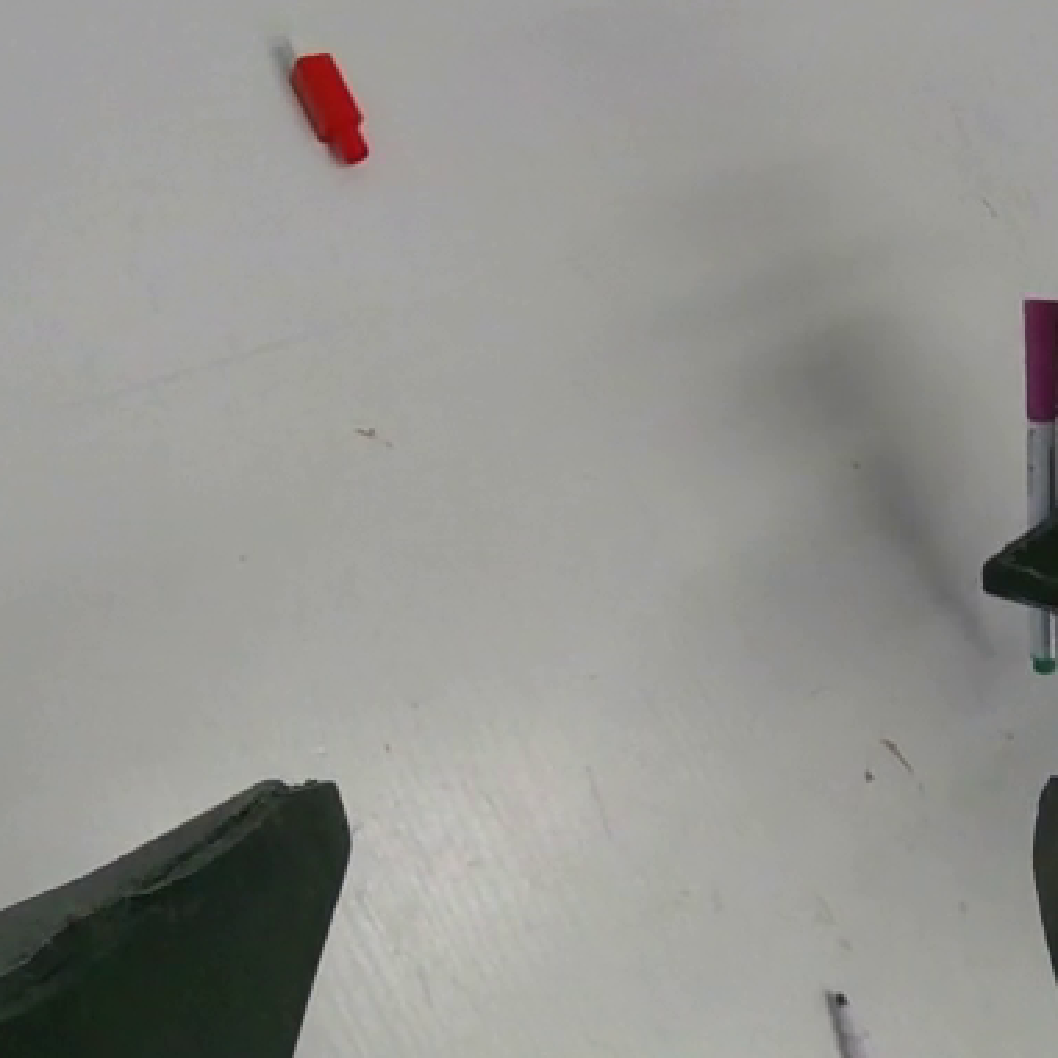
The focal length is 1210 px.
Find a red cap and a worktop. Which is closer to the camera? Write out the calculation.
Red cap: pixel (326, 104), depth ~ 37.7 cm
Worktop: pixel (54, 520), depth ~ 31.9 cm
Compare the depths: 31.9 < 37.7
Answer: worktop
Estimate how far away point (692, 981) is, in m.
0.378
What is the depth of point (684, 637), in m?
0.406
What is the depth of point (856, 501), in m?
0.457
